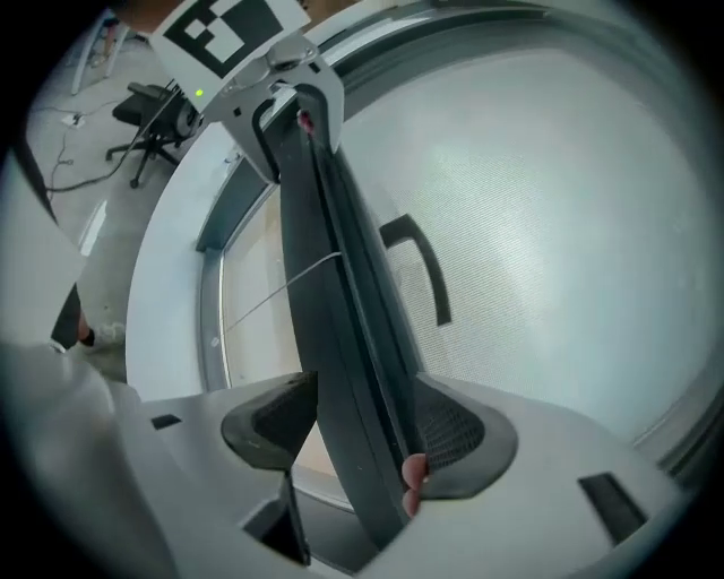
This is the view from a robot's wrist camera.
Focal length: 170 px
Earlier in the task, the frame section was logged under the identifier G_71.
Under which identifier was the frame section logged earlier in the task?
G_71
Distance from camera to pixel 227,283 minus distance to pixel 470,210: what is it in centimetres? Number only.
37.3
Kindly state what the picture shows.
The picture shows pale grippers positioned at both ends of a long dark bar next to a translucent panel, seen through a fisheye lens.
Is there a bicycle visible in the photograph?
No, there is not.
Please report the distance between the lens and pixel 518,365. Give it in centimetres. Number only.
12.8
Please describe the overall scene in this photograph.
A wide-angle, circular view shows pale grippers with dark pads around a long dark bar, beside a large translucent, finely textured panel. A black-and-white square marker is fixed to the gripper at the top. In the background, a black wheeled office chair and cables are visible on a grey floor.
